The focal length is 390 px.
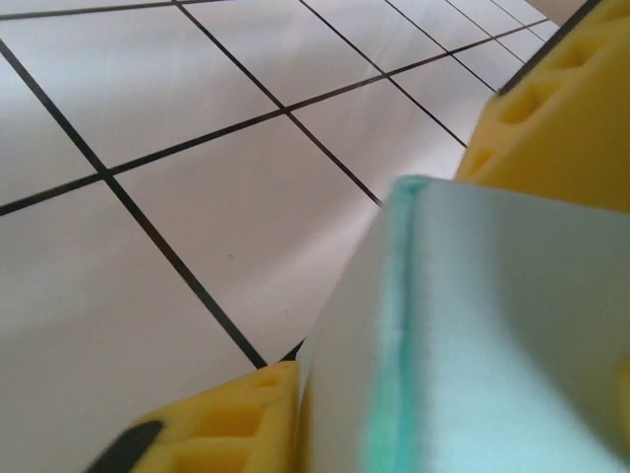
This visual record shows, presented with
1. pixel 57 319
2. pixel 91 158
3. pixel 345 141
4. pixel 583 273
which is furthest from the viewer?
pixel 345 141

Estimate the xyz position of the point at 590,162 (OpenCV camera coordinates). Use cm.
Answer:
(4.7, -1.3, 6.5)

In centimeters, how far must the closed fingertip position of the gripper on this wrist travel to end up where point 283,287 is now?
6.1

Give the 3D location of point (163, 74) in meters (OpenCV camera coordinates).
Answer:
(-0.075, -0.082, 0.194)

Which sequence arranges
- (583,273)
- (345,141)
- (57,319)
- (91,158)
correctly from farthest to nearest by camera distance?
(345,141), (91,158), (57,319), (583,273)

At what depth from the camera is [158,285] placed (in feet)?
0.44

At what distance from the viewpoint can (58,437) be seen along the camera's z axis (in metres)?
0.10

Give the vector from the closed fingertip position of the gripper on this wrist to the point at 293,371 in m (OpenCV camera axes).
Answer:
(-0.006, -0.005, -0.008)

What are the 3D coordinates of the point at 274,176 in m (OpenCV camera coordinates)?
(-0.018, -0.029, 0.182)

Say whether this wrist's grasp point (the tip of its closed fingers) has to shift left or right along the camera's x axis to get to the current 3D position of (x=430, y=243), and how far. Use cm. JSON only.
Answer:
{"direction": "right", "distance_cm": 1.7}

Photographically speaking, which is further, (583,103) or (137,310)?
(137,310)

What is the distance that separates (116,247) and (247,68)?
0.441 ft

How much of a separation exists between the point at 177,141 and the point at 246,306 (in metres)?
0.08

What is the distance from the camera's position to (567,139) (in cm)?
6.4

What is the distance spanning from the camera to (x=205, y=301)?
138mm

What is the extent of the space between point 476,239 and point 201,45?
210mm

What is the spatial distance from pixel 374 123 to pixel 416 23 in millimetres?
174

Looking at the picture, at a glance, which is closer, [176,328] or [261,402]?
[261,402]

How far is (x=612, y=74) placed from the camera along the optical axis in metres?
0.06

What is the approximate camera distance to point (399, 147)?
0.23 m

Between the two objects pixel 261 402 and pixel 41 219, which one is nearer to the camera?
pixel 261 402

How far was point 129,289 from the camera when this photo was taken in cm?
13.1

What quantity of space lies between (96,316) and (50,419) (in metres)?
0.03

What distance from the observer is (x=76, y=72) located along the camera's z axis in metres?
0.17

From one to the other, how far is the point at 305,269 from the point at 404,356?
0.11 m

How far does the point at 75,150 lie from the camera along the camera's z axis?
15.3 centimetres

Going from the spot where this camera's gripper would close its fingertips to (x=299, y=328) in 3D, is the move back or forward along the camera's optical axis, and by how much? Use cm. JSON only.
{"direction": "forward", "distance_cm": 5.1}
